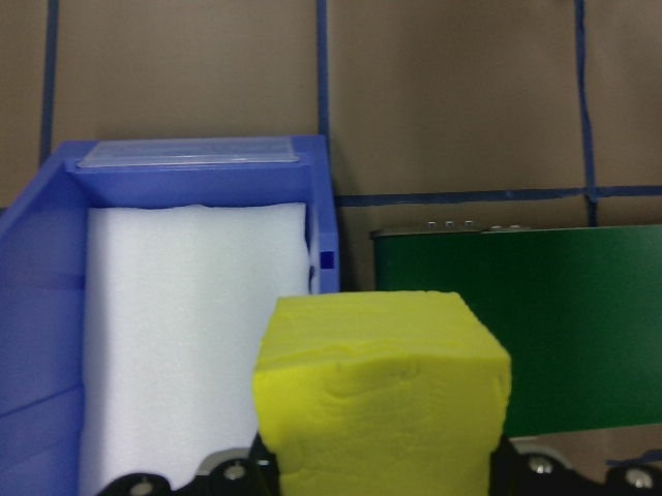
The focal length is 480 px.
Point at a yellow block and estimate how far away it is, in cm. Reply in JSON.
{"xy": [383, 388], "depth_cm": 12.0}
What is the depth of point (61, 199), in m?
0.337
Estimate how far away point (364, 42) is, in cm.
43.4
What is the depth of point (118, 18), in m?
0.423
